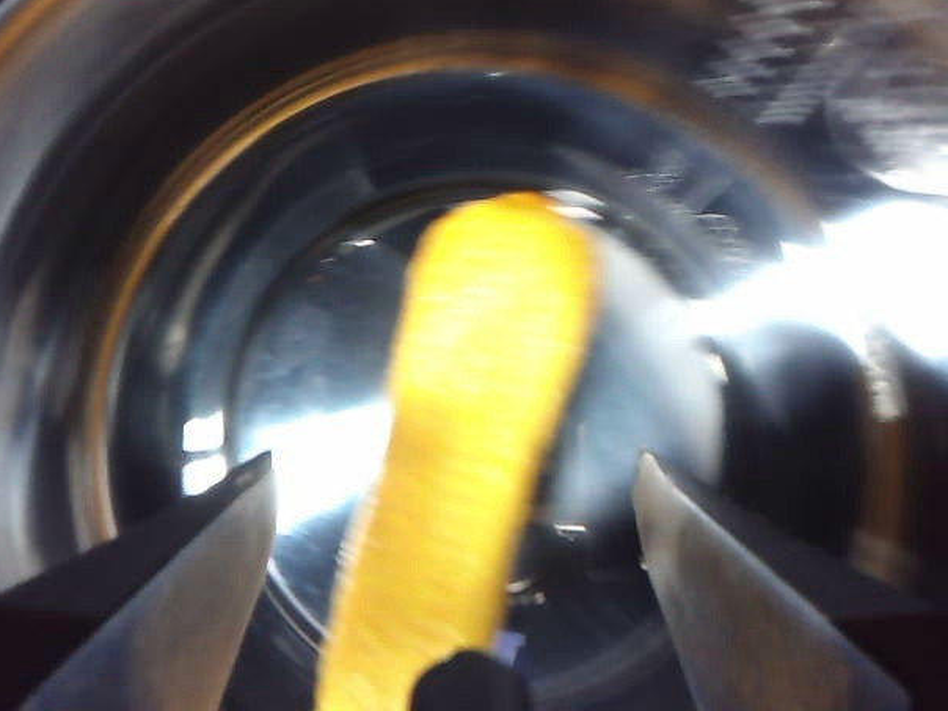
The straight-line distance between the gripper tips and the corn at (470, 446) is 0.005 m.
